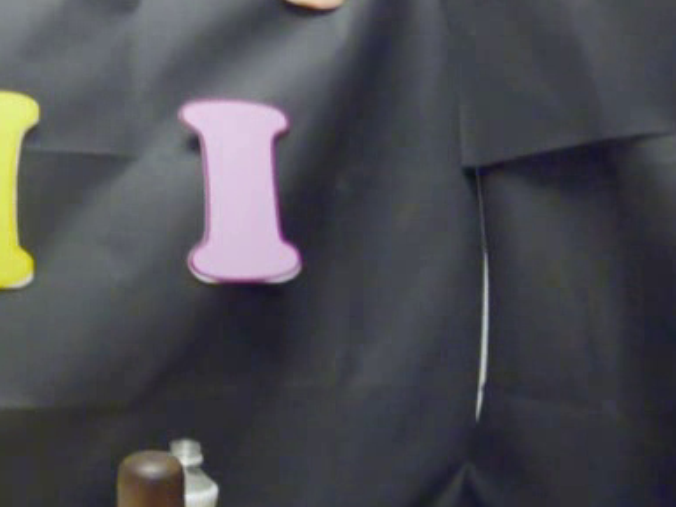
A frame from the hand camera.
- The point at column 143, row 62 vs the point at column 485, row 365, which is nearer the lens?
- the point at column 143, row 62
- i need the depth for the point at column 341, row 183
- 90.3 centimeters
- Give the depth of the point at column 267, row 288 relative to the camera.
- 81.0 centimeters
- If I drew a straight line from the point at column 232, row 151 to the point at column 295, row 186, how long would it be?
- 11.1 centimeters
